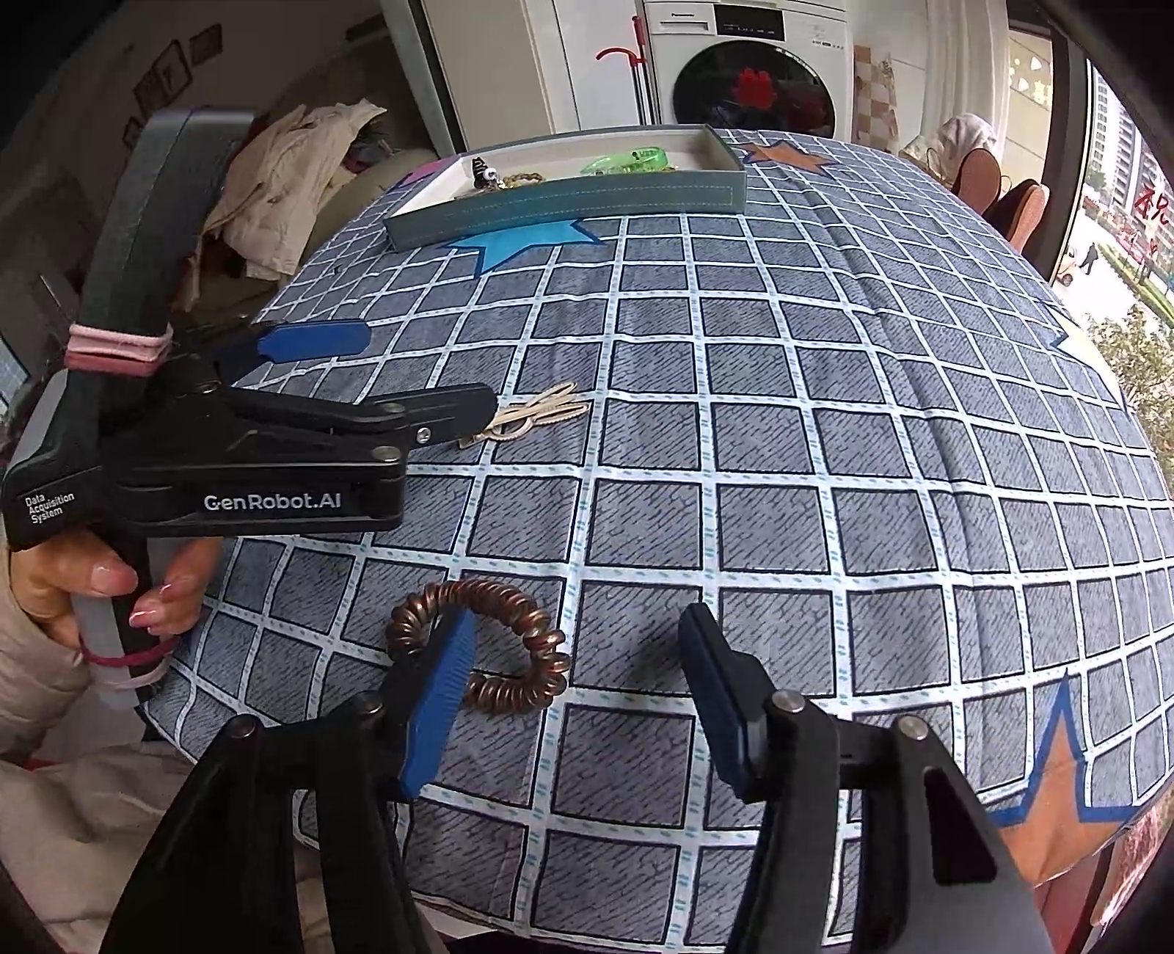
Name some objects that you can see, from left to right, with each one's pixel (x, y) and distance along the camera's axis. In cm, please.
1. brown spiral hair tie: [545, 679], 12.1 cm
2. green plastic object: [651, 158], 28.1 cm
3. shallow rectangular box: [709, 177], 24.8 cm

